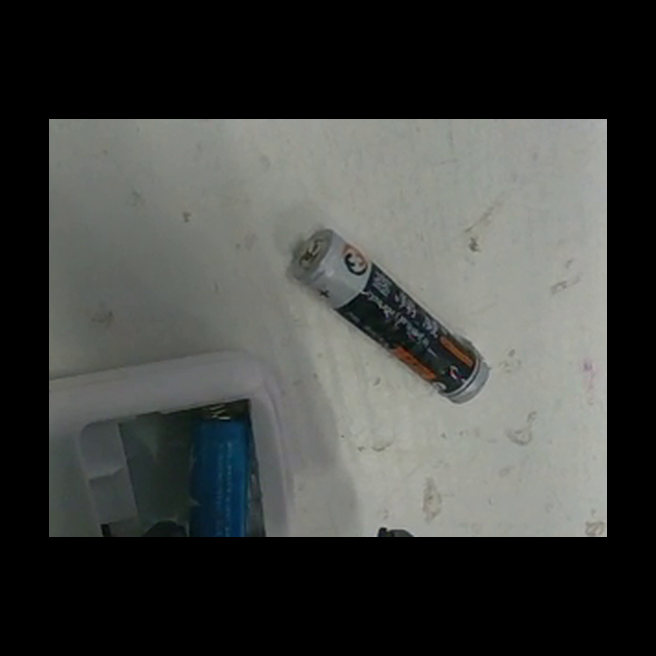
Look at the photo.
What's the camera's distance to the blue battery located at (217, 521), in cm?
Its depth is about 13.5cm.
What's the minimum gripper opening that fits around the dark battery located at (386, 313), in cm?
roughly 1.0cm
